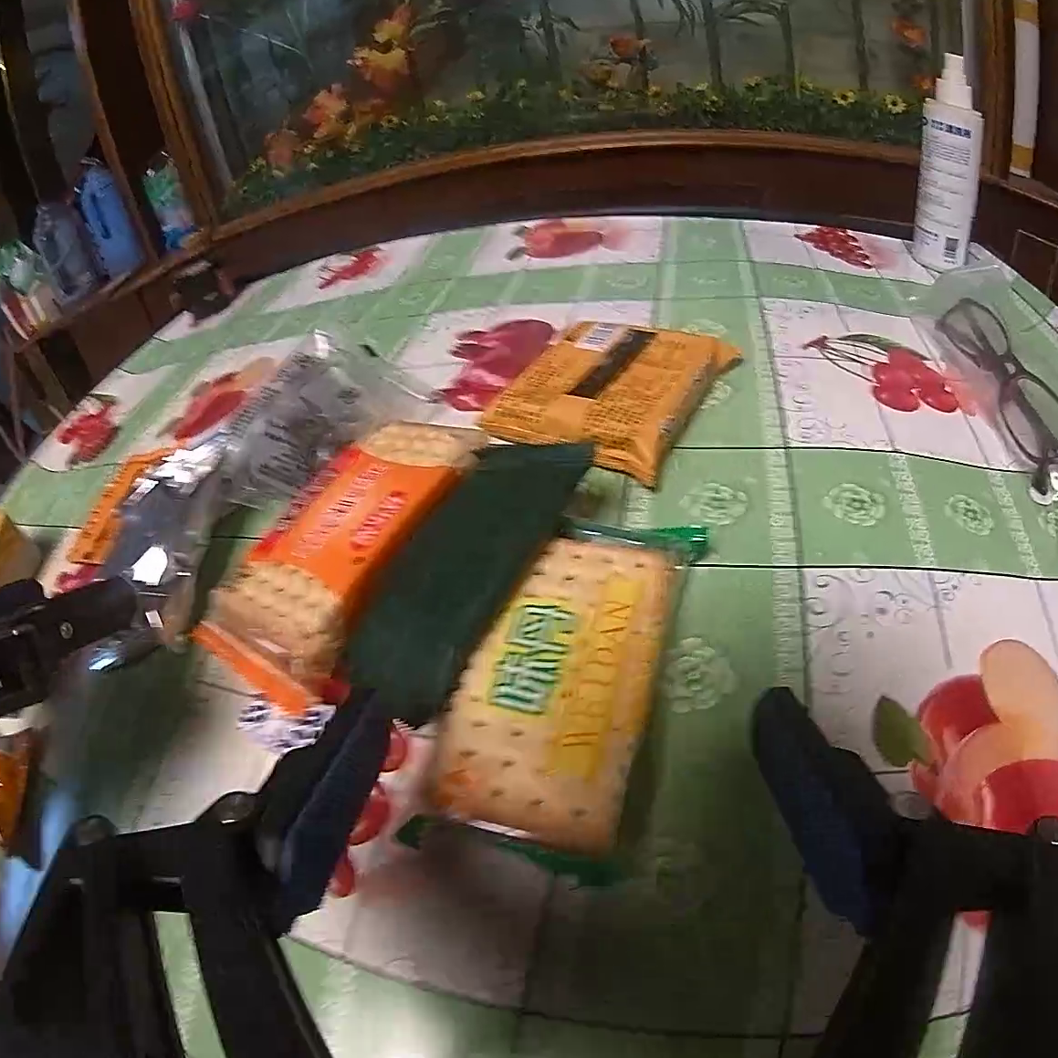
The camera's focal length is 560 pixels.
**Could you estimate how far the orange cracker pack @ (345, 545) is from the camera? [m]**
0.169 m

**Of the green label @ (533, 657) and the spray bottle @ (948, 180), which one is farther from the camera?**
the spray bottle

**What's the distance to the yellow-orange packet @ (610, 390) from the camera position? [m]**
0.211 m

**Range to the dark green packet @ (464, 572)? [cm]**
15.3 cm

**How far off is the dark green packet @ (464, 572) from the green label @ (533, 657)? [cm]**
3.3 cm

